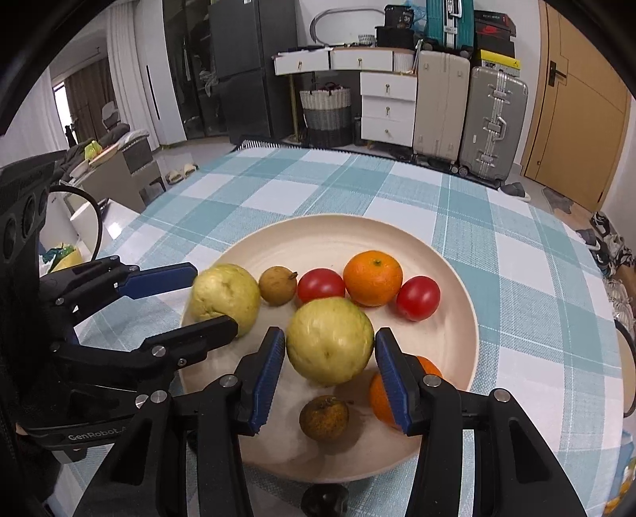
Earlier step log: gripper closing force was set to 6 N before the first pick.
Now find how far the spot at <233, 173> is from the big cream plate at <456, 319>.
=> Estimated: 377 millimeters.
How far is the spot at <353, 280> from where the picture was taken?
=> Depth: 160 millimeters.
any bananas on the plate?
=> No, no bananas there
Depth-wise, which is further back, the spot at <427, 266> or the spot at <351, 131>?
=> The spot at <351, 131> sits farther back.
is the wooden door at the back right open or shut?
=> Shut
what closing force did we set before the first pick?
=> The closing force was set to 6 N.
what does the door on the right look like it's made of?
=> It looks like it's made of wood.
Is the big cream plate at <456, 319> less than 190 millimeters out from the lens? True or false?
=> True
